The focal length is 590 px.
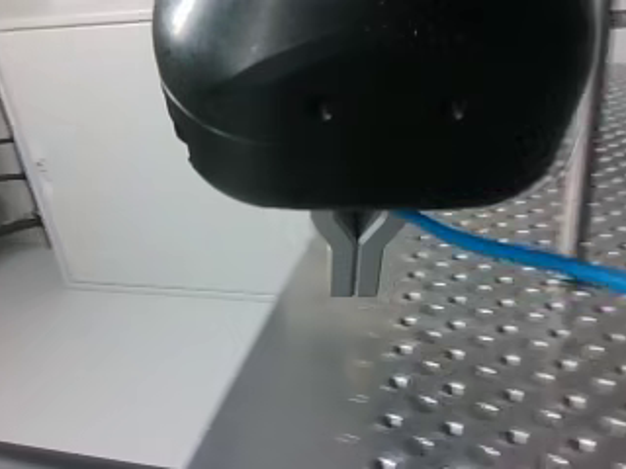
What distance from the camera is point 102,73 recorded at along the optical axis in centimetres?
134.7

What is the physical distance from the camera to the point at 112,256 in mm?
1606

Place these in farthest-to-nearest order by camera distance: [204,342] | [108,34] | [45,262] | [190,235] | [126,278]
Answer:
[45,262] → [126,278] → [190,235] → [204,342] → [108,34]

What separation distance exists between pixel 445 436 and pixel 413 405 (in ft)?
0.057

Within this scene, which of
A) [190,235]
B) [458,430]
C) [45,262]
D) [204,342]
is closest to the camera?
[458,430]

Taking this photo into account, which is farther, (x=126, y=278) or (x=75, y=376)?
(x=126, y=278)

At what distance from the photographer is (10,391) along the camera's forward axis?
1.302m

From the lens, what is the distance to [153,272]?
1.598m

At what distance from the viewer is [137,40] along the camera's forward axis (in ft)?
4.224

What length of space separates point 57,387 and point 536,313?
1.275 meters

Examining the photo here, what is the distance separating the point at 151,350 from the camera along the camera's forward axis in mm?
1393

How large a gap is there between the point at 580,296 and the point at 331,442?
138 mm

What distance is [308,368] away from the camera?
0.232 meters

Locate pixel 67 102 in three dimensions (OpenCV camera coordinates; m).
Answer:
(-0.577, -0.310, 1.409)

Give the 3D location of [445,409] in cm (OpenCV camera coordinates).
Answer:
(4.6, 6.1, 20.6)

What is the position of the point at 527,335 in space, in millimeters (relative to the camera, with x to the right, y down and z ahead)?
(87, 41, 240)

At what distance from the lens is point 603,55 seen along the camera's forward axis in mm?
233

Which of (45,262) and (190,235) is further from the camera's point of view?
(45,262)

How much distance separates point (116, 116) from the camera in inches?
54.78

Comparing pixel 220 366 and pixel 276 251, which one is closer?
pixel 220 366

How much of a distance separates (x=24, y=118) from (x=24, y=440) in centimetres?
76.6

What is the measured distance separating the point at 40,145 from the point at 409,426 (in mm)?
1504

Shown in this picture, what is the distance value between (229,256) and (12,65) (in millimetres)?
674
